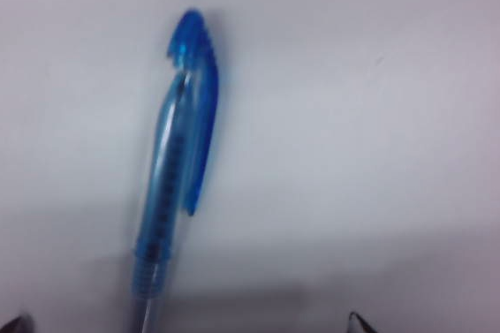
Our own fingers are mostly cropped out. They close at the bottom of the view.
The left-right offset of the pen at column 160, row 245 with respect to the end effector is 0.5in left.
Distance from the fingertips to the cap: 2.2in.
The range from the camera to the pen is 4.8in.
